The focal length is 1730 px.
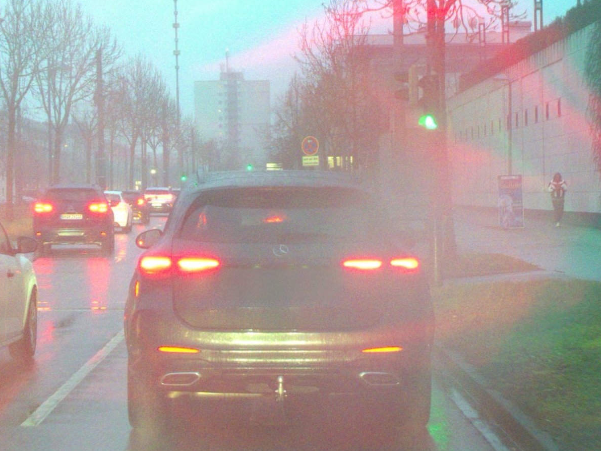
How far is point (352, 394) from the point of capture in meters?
9.56

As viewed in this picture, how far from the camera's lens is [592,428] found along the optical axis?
9828 mm

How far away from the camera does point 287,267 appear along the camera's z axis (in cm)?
956

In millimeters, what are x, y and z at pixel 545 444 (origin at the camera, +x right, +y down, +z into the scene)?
(1355, 1203, 9540)

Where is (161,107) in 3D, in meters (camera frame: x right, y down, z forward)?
(-0.77, -0.65, 9.60)

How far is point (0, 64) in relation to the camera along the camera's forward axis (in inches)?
2052

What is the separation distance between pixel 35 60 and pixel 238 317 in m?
49.4

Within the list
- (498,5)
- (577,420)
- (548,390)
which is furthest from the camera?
(498,5)

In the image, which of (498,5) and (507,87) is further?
(498,5)

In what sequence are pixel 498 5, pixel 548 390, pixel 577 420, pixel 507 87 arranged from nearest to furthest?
pixel 507 87 < pixel 577 420 < pixel 548 390 < pixel 498 5

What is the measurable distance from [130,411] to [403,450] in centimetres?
152

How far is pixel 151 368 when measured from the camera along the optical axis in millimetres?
9493

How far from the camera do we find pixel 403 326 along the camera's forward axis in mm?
9573

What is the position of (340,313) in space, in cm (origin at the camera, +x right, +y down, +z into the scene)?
(22, 49, 960)

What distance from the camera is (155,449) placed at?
31.2ft

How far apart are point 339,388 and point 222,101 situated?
5.60 ft

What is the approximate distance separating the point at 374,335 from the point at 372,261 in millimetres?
405

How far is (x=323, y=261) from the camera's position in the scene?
9589 mm

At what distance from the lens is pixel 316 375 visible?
31.3 feet

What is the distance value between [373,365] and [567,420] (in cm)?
137

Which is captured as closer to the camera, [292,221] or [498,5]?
[292,221]

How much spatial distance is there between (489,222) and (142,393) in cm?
213

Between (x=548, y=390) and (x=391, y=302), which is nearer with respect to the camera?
(x=391, y=302)
